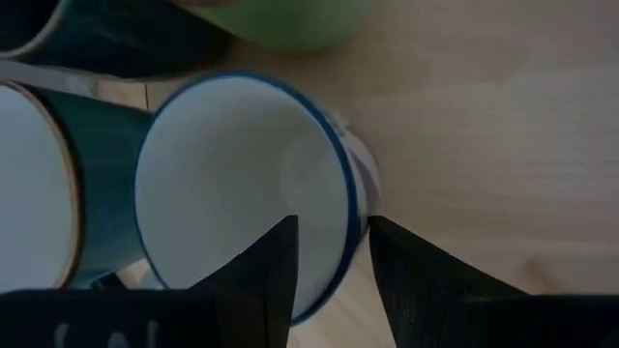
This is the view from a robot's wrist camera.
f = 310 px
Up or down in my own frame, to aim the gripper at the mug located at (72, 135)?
Up.

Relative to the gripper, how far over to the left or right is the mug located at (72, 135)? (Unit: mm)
Left by 102 millimeters.

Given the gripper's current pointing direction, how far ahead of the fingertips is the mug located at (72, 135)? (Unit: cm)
Around 1.9 centimeters.

